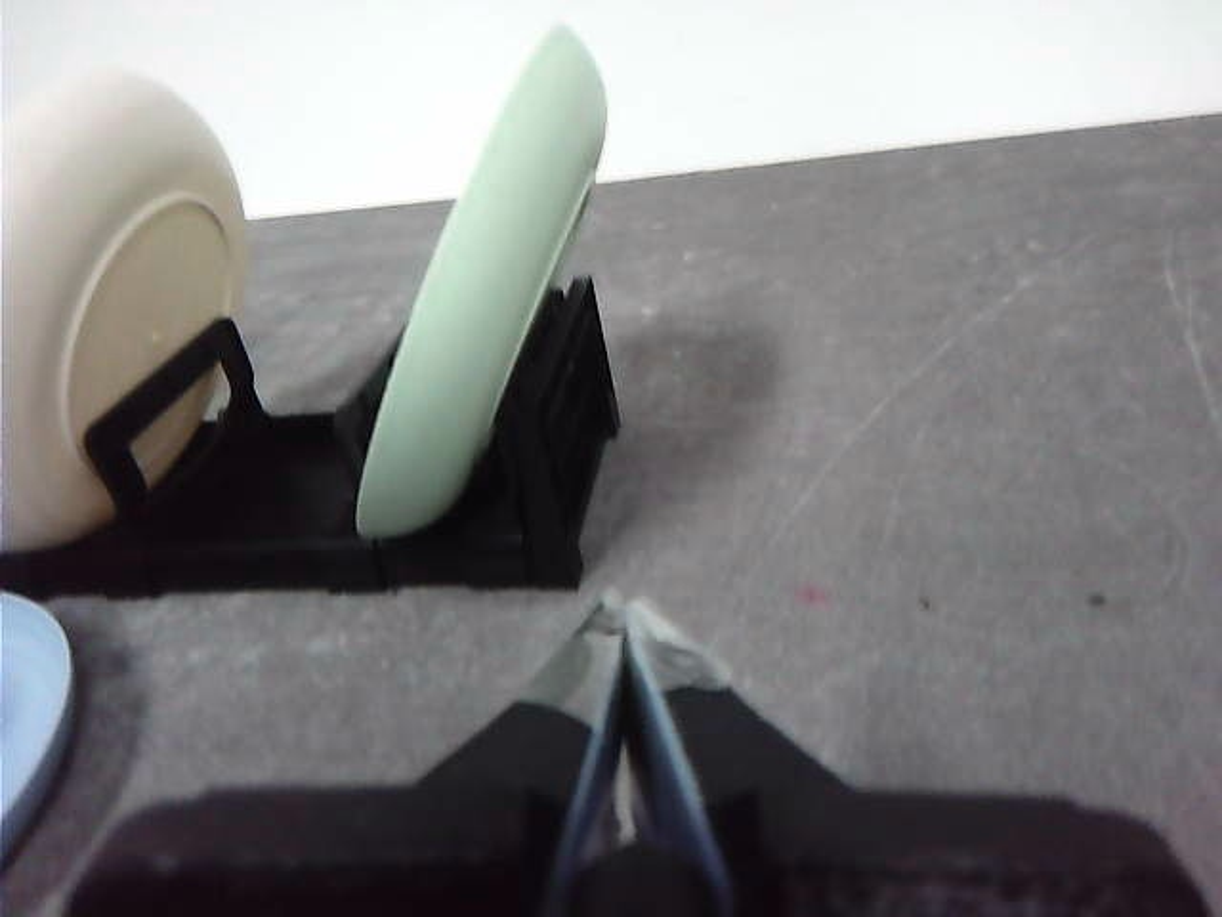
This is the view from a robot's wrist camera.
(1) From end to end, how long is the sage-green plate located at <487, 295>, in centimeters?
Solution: Around 17.4 cm
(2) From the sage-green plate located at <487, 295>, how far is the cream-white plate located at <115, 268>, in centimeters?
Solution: Around 16.0 cm
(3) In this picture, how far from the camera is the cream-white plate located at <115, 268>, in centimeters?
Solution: Around 30.5 cm
